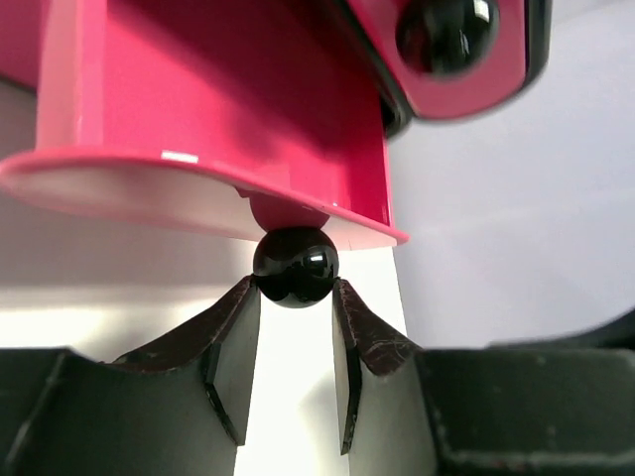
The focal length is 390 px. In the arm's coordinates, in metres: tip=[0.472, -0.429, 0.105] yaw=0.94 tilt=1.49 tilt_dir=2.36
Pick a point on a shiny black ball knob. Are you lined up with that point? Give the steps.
Shiny black ball knob: pixel (296, 262)
Going straight down, the gripper lands at: (147, 316)
Offset right in the image ≈ -0.022 m (measured parallel to the ground, though from here the point appears right of the landing spot)
Offset up in the image ≈ -0.002 m
Image right, in the arm's axes = (cos(yaw), sin(yaw)) = (cos(0.94), sin(0.94)) = (0.590, 0.808)
Image up, in the arm's axes = (-sin(yaw), cos(yaw)) = (-0.808, 0.590)
Move = offset right × image right + offset up × image up = -0.022 × (0.590, 0.808) + (-0.002) × (-0.808, 0.590) = (-0.011, -0.019) m
New position = tip + move = (0.472, -0.429) + (-0.011, -0.019) = (0.461, -0.448) m
Distance to move = √((-0.011)² + (-0.019)²) = 0.022 m
Lined up (within 0.02 m)? 0.022 ≥ 0.02, so no
